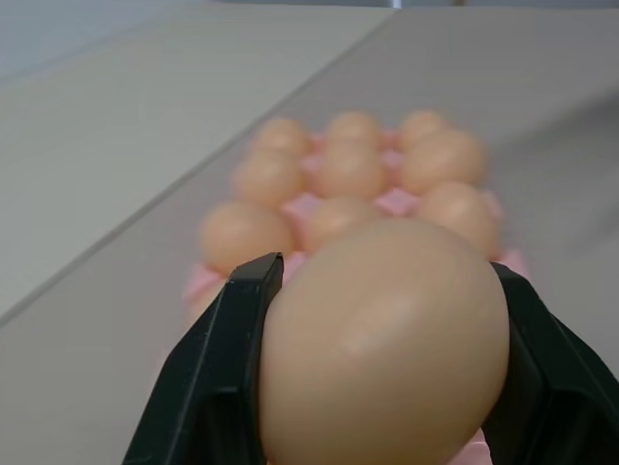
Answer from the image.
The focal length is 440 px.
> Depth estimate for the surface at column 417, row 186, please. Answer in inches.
Approx. 8.4 inches
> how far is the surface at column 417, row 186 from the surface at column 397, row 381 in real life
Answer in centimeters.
Approx. 16.6 centimeters
